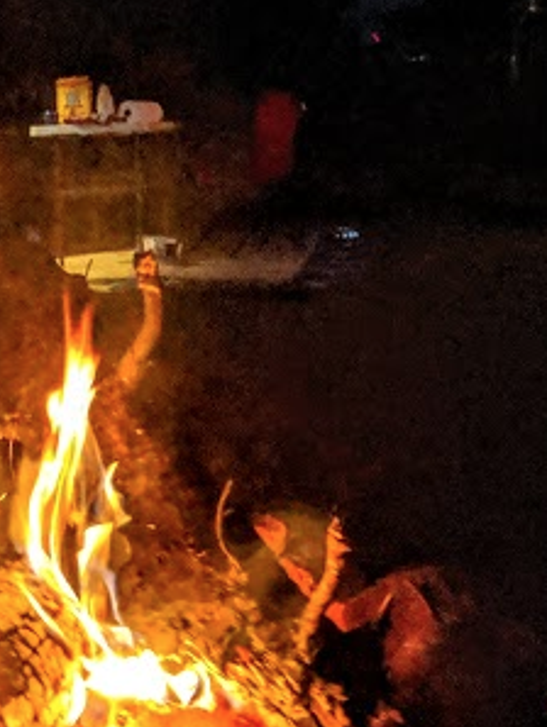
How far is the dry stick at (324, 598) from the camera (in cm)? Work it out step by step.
Endpoints: (342, 526), (301, 660)
True size ≈ 28.5 cm
Size in pixels = √((342 − 301)² + (660 − 526)²) = 140 px
Focal length ≈ 1630 px
Distance = focal length × true size ÷ size in pixels = 1630 × 28.5 ÷ 140 = 331.8 cm
